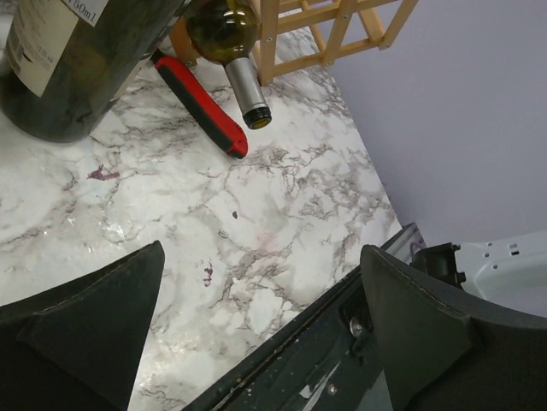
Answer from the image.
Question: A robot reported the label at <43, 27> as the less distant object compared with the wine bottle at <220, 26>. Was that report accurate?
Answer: Yes

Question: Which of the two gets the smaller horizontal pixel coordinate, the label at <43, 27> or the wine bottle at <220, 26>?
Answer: The label

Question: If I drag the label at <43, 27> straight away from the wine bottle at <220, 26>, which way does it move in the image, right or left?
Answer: Left

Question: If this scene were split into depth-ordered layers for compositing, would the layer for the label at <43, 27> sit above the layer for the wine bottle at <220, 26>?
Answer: Yes

